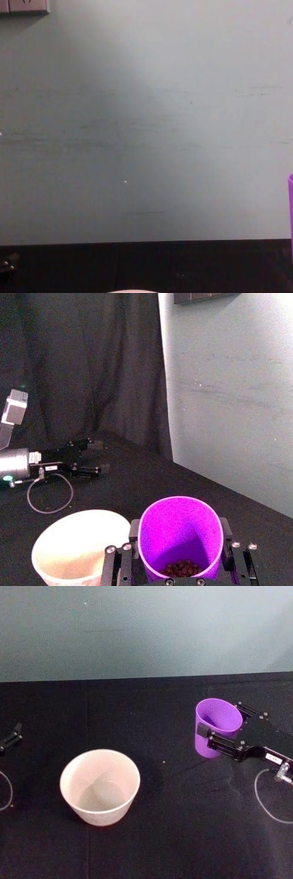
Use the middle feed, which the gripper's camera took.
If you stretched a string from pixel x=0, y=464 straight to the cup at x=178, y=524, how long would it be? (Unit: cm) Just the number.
39.7
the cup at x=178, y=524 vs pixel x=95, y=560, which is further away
pixel x=95, y=560
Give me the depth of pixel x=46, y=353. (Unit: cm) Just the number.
83.2
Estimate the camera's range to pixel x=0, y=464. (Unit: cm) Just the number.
44.5
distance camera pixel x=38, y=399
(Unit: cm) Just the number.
86.2
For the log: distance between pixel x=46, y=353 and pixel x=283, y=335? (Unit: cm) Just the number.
74.4
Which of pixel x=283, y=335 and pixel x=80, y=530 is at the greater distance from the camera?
pixel x=283, y=335
